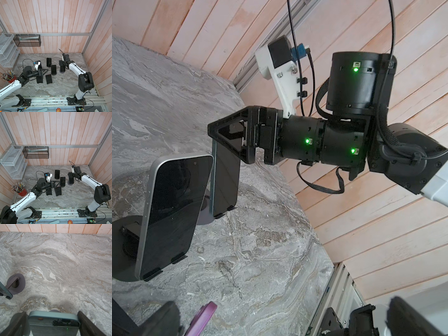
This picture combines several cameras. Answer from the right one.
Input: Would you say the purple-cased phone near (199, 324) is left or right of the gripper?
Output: left
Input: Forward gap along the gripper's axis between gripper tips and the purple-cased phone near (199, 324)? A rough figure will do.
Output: 4 cm
